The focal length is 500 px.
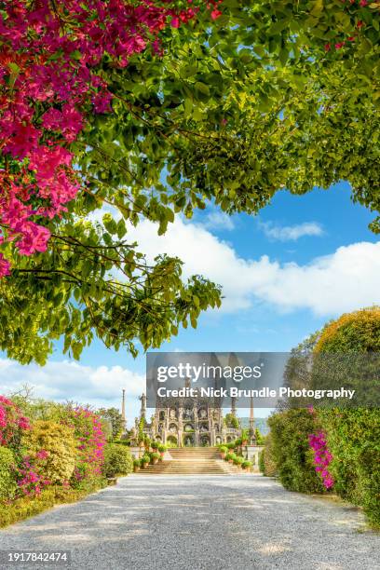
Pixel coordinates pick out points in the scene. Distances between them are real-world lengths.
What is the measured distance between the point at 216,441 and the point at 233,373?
164ft

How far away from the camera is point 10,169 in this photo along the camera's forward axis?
5406 millimetres

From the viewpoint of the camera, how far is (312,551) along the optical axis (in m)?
7.68

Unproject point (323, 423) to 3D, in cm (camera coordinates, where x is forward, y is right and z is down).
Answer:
(1081, 291, 301)

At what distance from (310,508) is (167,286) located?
1011 centimetres

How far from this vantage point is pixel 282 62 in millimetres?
2676

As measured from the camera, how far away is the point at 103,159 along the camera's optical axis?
3895 millimetres

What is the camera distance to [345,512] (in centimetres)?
1175

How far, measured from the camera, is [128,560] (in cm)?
705

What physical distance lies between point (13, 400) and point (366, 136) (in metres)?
14.2

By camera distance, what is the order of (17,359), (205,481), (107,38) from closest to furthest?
(107,38)
(17,359)
(205,481)

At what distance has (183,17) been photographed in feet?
10.6

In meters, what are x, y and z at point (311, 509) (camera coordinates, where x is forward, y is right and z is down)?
(12.13, 2.97, 5.50)

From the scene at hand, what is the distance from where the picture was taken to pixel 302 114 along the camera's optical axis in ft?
23.3

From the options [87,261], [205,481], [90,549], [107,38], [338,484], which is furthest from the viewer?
[205,481]

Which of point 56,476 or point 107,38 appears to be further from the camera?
point 56,476

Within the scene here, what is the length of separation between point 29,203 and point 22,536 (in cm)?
679

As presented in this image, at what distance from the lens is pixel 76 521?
1042 centimetres

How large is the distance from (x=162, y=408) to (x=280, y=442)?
44.2 metres

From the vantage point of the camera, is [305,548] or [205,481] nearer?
[305,548]

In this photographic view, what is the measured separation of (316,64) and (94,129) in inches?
181

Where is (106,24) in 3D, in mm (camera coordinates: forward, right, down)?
(2902, -488, -1523)

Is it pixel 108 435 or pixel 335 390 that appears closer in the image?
pixel 335 390
